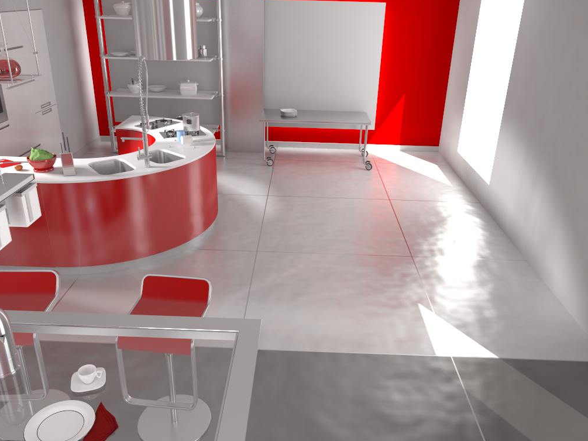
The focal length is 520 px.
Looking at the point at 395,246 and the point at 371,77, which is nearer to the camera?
the point at 395,246

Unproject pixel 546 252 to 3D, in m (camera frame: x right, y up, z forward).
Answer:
(2.24, -0.28, 4.62)

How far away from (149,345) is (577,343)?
321 cm

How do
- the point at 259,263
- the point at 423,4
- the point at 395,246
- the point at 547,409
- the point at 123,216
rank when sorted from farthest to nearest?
the point at 423,4, the point at 395,246, the point at 259,263, the point at 123,216, the point at 547,409

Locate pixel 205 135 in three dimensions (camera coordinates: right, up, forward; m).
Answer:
(-0.95, 0.90, 5.54)

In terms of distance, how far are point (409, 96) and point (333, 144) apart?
4.53 feet

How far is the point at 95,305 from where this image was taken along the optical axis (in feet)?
13.5

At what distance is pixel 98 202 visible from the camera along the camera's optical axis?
4291 mm

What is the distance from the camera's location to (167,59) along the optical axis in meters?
5.19

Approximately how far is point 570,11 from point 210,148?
3383 millimetres

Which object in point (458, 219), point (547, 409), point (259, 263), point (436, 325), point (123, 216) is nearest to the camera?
point (547, 409)

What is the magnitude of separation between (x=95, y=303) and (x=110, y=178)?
1.01 m

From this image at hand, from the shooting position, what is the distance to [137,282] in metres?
4.44

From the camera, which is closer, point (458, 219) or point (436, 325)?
point (436, 325)

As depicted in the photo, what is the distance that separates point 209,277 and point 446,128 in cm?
496

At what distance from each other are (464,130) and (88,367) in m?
6.44

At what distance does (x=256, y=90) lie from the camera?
25.3 ft

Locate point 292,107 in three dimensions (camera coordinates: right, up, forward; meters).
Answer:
(-0.03, 1.71, 7.86)

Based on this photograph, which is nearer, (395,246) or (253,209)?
(395,246)

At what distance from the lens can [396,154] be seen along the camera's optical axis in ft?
26.9

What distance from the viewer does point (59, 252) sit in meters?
4.41

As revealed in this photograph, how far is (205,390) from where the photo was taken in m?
1.86

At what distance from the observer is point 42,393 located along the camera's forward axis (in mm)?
1826
